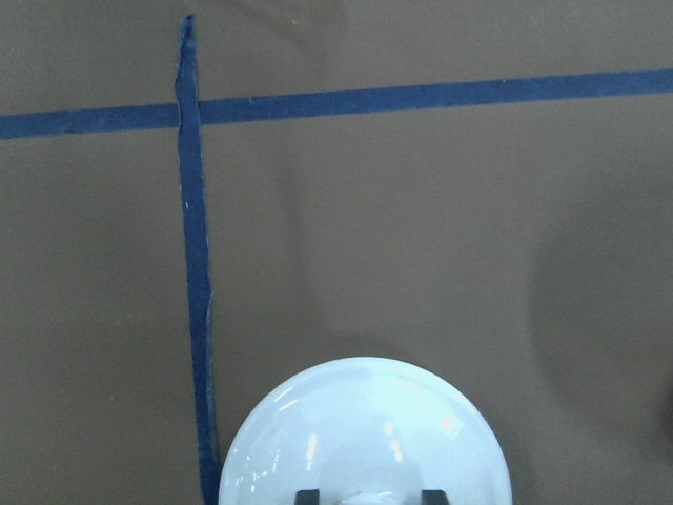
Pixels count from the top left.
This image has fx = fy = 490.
Looking through the camera, the spot at (226, 432) is about 0.191 m away.
The camera sees the spot at (5, 443) at a depth of 0.190 m.
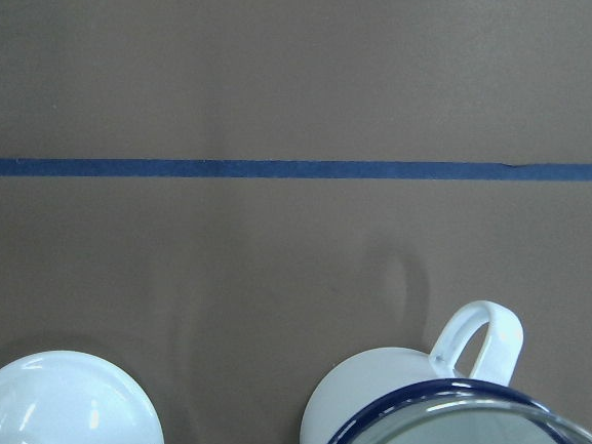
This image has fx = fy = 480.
Looking through the camera, the spot at (62, 365) is about 0.242 m away.
The camera sees the spot at (208, 300) at a depth of 0.257 m.
